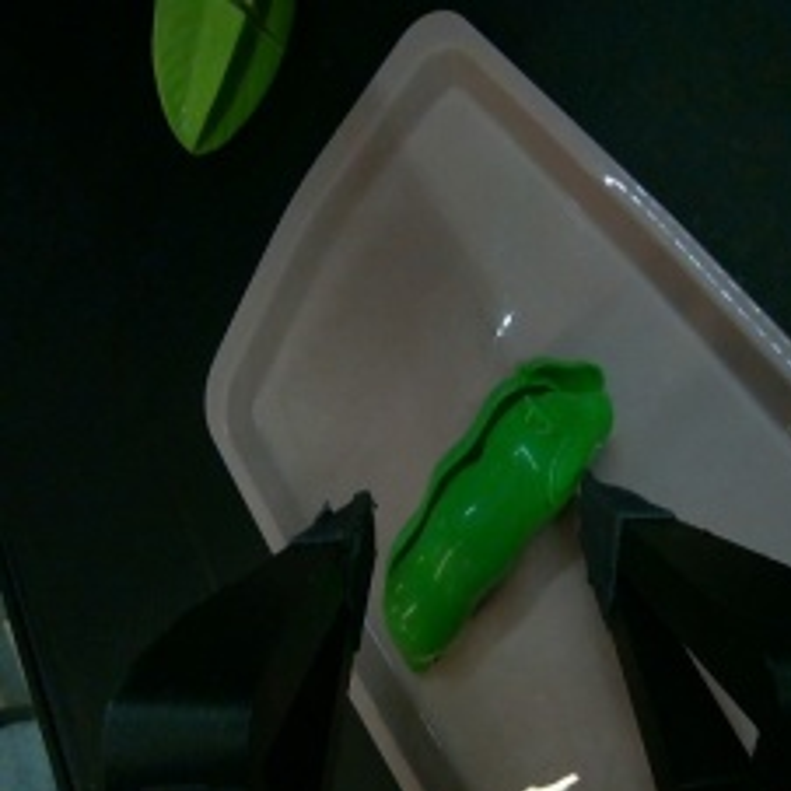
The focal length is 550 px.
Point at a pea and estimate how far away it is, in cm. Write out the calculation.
Pixel: (498, 512)
Opposite edges: (439, 469), (529, 535)
Size in the image = √((529 − 439)² + (535 − 469)²) = 112 px
True size ≈ 2.9 cm
Depth = focal length × true size / size in the image = 550 × 2.9 / 112 = 14.2 cm
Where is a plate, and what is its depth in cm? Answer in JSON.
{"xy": [365, 211], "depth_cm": 20.3}
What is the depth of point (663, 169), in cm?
16.4
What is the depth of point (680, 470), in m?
0.153
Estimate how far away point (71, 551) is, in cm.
24.9
